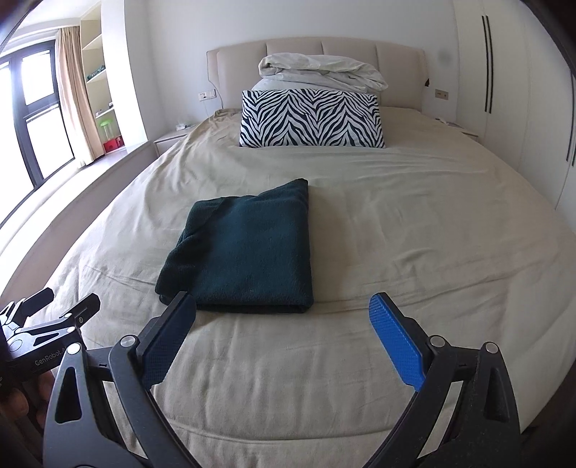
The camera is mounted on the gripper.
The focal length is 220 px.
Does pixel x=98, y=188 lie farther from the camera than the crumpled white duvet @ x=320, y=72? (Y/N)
Y.
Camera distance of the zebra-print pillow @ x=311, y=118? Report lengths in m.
About 0.806 m.
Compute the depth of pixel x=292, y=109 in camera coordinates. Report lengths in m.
Roughly 0.809 m from the viewpoint.
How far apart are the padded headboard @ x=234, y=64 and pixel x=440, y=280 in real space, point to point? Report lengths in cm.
They're about 205.3 cm apart.
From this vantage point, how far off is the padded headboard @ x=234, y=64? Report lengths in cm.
About 148.9 cm.
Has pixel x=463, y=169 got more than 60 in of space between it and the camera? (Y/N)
N.
